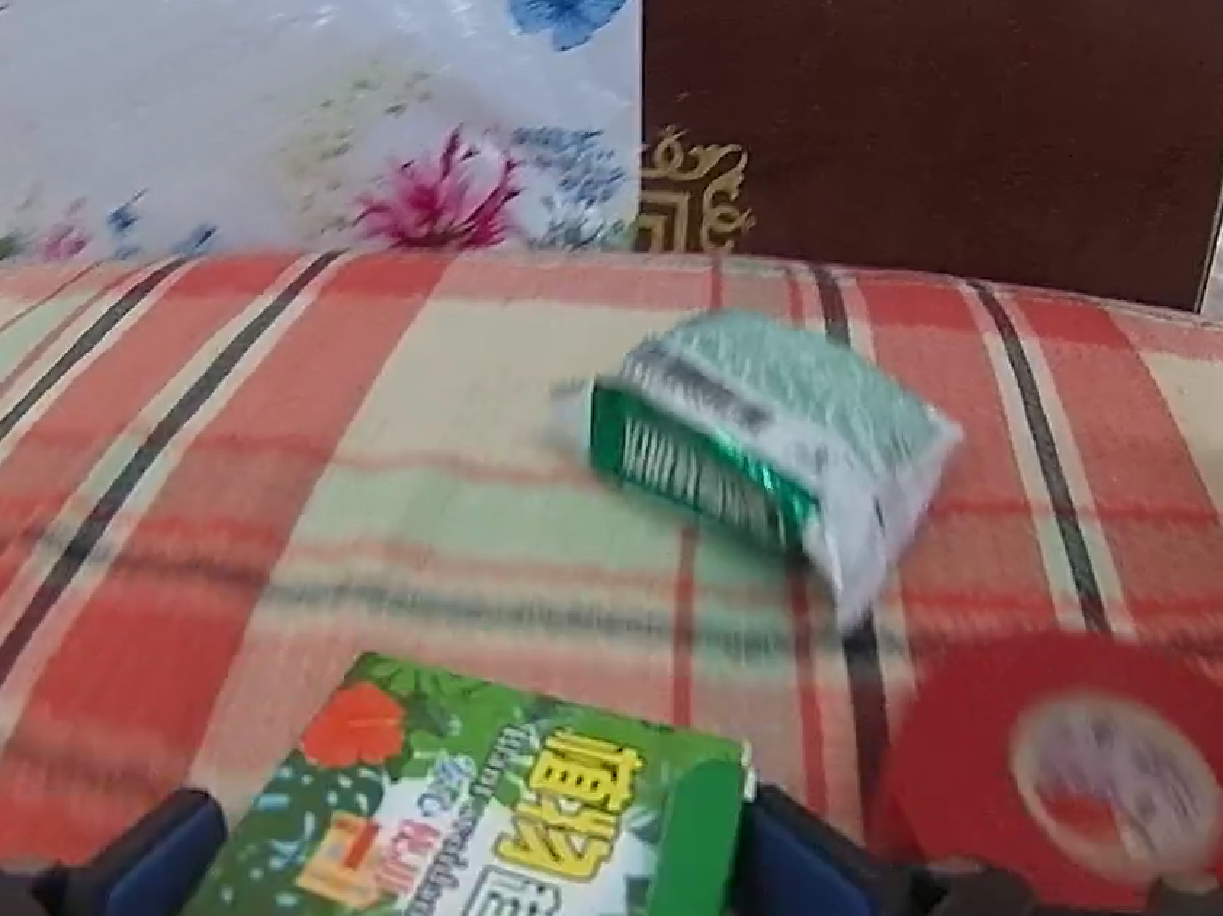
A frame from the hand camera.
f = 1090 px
To fit around the packet near column 767, row 450, the fingers should spread 6.5 cm.
Of the packet near column 767, row 450 and the tape roll near column 1116, row 784, the more distant from the viewpoint is the packet.
The green box near column 477, row 871 is at a depth of 10.9 cm.
